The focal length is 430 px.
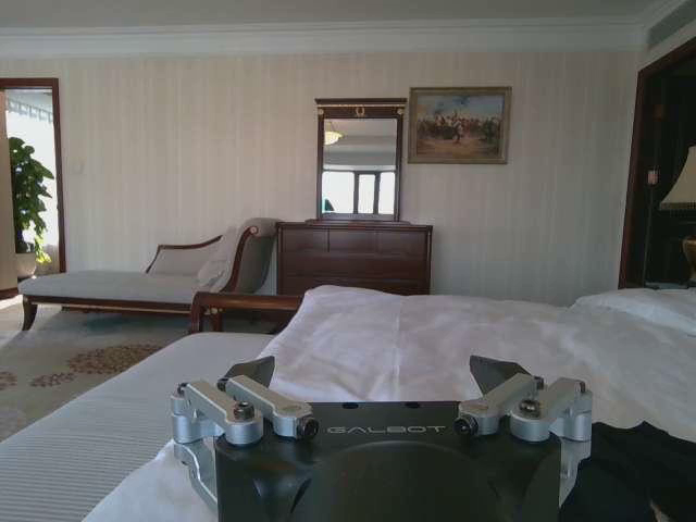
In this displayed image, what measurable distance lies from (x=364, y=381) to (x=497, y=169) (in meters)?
3.094

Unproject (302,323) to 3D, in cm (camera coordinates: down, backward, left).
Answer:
(15.2, -116.4, 12.7)

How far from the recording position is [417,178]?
348.8cm

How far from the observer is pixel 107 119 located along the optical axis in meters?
3.660

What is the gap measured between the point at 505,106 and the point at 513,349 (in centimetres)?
295.3

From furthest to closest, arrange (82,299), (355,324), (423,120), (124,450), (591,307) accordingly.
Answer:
(423,120), (82,299), (591,307), (355,324), (124,450)

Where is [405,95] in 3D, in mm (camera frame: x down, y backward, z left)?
(-1382, -3427, -445)

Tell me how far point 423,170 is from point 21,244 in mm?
4392

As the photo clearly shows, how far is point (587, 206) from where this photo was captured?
338.6 centimetres

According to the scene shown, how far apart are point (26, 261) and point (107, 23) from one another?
269.3 centimetres

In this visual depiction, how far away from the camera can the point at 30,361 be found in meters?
2.502

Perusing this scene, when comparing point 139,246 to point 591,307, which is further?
point 139,246

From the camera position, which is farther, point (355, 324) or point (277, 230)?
point (277, 230)

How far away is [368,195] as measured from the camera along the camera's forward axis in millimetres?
3512

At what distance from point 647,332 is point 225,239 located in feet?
9.355

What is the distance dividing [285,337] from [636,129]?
339.5 centimetres

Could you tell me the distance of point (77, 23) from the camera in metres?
3.477

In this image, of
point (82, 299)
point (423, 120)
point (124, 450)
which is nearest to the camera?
point (124, 450)

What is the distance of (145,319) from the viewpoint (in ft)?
11.615

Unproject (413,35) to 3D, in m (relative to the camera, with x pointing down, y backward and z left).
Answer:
(-1.841, -3.377, -0.509)

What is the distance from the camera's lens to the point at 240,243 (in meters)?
2.930

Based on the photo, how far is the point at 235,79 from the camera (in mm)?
3534

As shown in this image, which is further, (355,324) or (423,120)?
(423,120)
